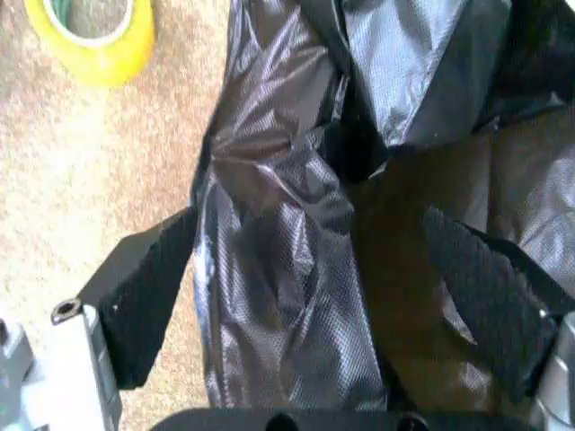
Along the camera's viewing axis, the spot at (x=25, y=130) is 13 in out.
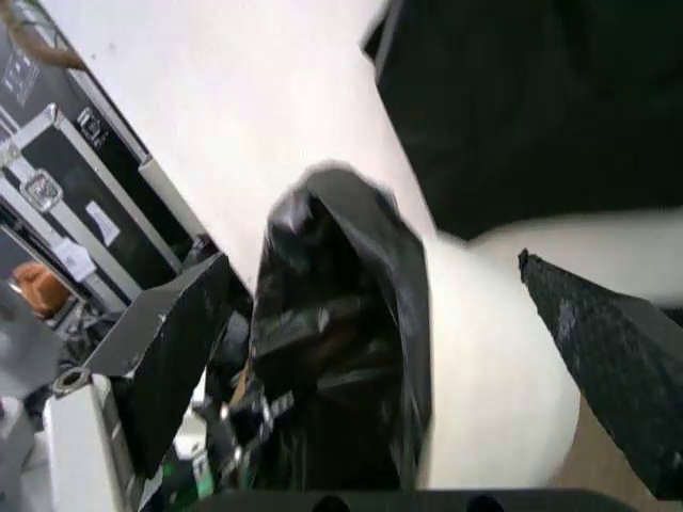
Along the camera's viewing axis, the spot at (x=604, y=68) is 13 in out.
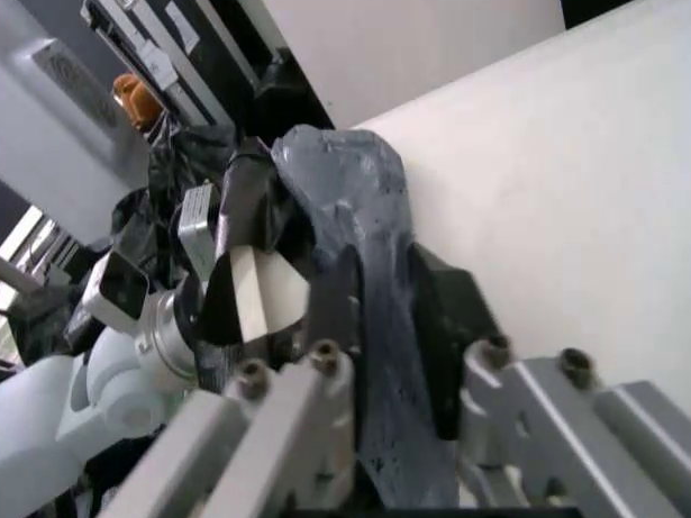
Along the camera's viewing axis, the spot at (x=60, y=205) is 54 in out.
